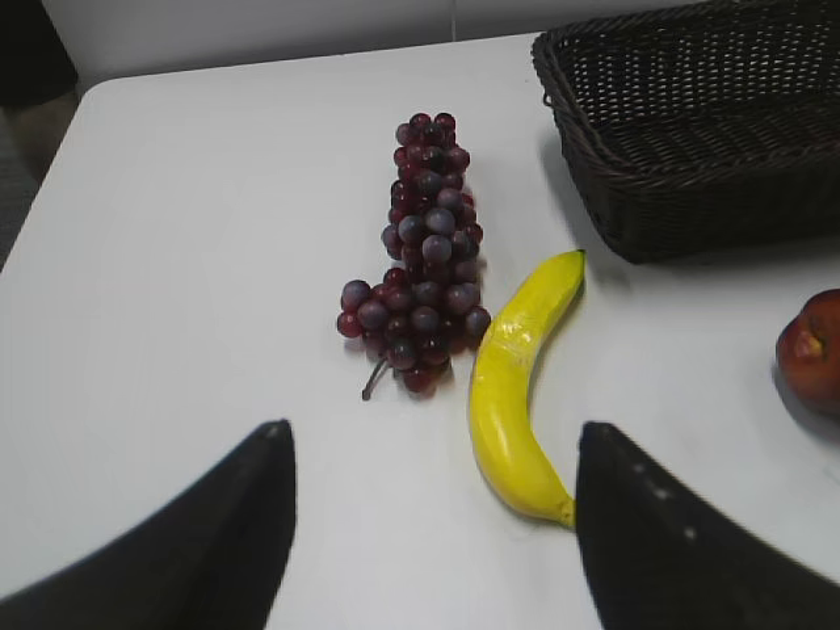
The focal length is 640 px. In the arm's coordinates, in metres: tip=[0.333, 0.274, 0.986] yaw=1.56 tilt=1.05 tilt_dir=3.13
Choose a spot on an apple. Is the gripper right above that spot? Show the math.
Apple: at (814, 347)
Where the gripper would land: below the image
Gap right in the image ≈ 0.190 m
Gap up in the image ≈ 0.134 m
Image right, in the arm's axes = (cos(yaw), sin(yaw)) = (cos(1.56), sin(1.56)) = (0.011, 1.000)
Image up, in the arm's axes = (-sin(yaw), cos(yaw)) = (-1.000, 0.011)
Move = gap right × image right + gap up × image up = 0.190 × (0.011, 1.000) + 0.134 × (-1.000, 0.011) = (-0.132, 0.191) m
New position = tip + move = (0.333, 0.274) + (-0.132, 0.191) = (0.201, 0.465) m
Length of the move = √((-0.132)² + 0.191²) = 0.232 m
Lined up (within 0.02 m)? 0.232 ≥ 0.02, so no
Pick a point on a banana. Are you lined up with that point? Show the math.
Banana: at (515, 395)
Where the gripper would land: below the image
Gap right in the image ≈ 0.047 m
Gap up in the image ≈ 0.125 m
Image right, in the arm's axes = (cos(yaw), sin(yaw)) = (cos(1.56), sin(1.56)) = (0.011, 1.000)
Image up, in the arm's axes = (-sin(yaw), cos(yaw)) = (-1.000, 0.011)
Move = gap right × image right + gap up × image up = 0.047 × (0.011, 1.000) + 0.125 × (-1.000, 0.011) = (-0.124, 0.048) m
New position = tip + move = (0.333, 0.274) + (-0.124, 0.048) = (0.209, 0.322) m
Length of the move = √((-0.124)² + 0.048²) = 0.133 m
Lined up (within 0.02 m)? 0.133 ≥ 0.02, so no
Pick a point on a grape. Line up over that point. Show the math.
Grape: at (423, 263)
Where the gripper would land: below the image
Gap right in the image ≈ -0.003 m
Gap up in the image ≈ 0.212 m
Image right, in the arm's axes = (cos(yaw), sin(yaw)) = (cos(1.56), sin(1.56)) = (0.011, 1.000)
Image up, in the arm's axes = (-sin(yaw), cos(yaw)) = (-1.000, 0.011)
Move = gap right × image right + gap up × image up = -0.003 × (0.011, 1.000) + 0.212 × (-1.000, 0.011) = (-0.212, -0.001) m
New position = tip + move = (0.333, 0.274) + (-0.212, -0.001) = (0.121, 0.273) m
Length of the move = √((-0.212)² + (-0.001)²) = 0.212 m
Lined up before moving (within 0.02 m)? 0.212 ≥ 0.02, so no
